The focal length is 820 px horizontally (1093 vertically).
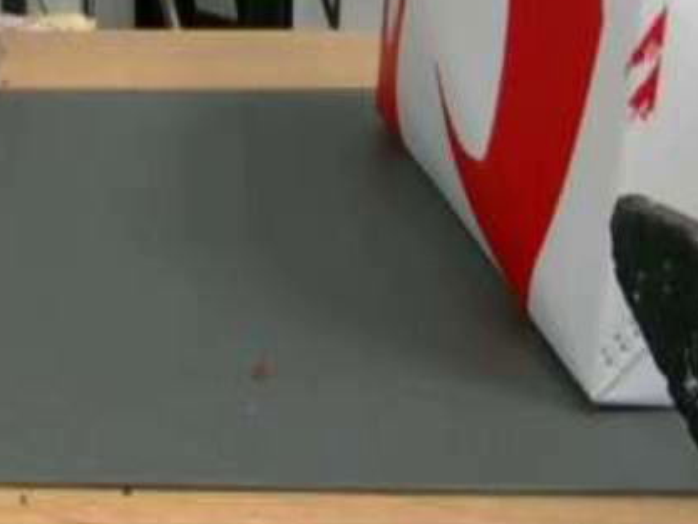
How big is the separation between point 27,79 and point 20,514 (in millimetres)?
462

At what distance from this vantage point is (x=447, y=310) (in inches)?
12.44

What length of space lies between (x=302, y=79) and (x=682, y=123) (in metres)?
0.423

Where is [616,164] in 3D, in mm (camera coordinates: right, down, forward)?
(74, -21, 246)

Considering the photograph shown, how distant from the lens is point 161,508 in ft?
0.703

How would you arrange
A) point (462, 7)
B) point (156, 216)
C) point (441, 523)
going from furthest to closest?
point (156, 216) > point (462, 7) > point (441, 523)

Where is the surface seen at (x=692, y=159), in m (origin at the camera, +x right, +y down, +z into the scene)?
(0.094, -0.022, 0.248)

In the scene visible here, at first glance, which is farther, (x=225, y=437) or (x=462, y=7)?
(x=462, y=7)

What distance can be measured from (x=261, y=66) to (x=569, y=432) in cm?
46.9

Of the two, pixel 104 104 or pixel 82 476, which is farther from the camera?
pixel 104 104

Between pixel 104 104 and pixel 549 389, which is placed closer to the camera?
pixel 549 389

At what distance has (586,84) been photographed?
25.7 cm

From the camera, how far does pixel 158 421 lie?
0.798ft

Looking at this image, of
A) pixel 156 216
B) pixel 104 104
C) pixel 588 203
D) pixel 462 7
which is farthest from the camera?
pixel 104 104

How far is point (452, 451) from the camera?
0.244 meters

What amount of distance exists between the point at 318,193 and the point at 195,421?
0.183m

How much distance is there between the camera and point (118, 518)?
209mm

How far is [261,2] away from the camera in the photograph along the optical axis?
2.338m

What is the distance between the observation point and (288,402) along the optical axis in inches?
10.14

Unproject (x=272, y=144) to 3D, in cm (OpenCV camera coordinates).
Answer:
(-4.7, -5.3, 48.4)

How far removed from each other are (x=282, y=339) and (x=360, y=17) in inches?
100.31

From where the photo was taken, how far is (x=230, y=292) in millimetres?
318

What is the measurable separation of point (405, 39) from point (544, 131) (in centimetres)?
14.2
